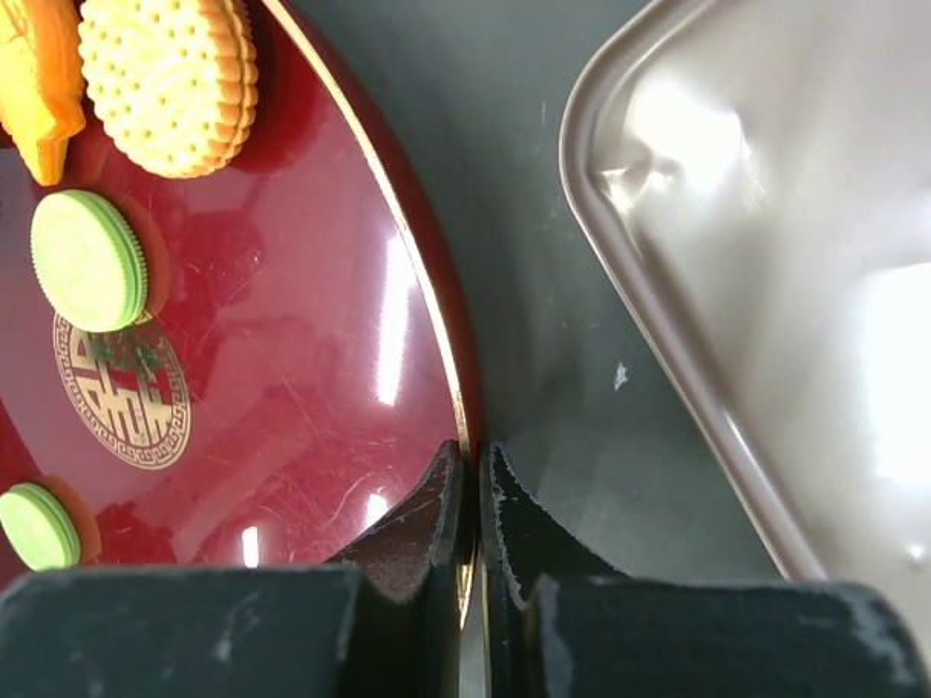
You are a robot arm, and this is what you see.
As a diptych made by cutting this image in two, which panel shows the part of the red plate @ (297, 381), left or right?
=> left
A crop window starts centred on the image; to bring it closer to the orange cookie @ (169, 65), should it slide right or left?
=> left
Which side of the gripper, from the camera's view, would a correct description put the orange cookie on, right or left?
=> left
